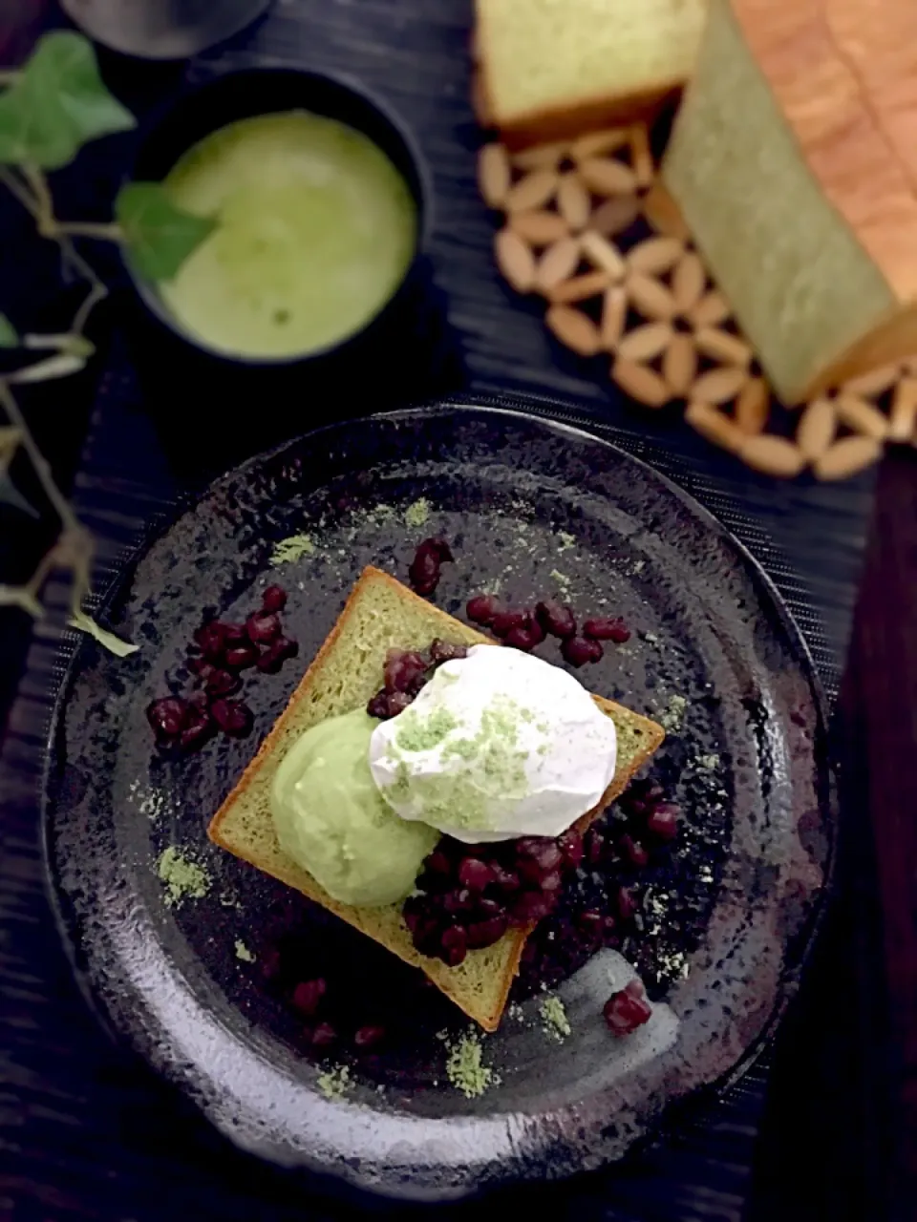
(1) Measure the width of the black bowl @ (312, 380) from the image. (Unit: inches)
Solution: 3.7 inches
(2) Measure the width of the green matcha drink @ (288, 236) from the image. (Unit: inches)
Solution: 2.9 inches
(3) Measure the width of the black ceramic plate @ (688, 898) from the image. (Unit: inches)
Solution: 9.2 inches
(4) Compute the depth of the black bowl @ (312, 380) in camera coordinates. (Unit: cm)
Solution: 57.4 centimetres
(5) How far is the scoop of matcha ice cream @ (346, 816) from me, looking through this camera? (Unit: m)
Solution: 0.539 metres
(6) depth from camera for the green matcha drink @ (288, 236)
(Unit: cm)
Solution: 58.6 centimetres
